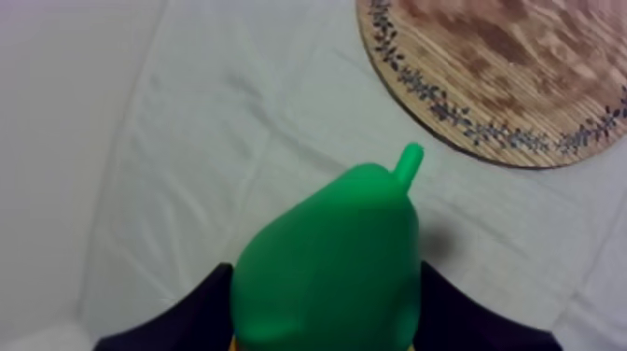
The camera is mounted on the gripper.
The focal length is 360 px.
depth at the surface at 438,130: 32.2 cm
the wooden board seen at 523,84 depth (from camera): 29.0 cm
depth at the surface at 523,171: 30.0 cm
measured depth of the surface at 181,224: 45.2 cm
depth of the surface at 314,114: 37.3 cm
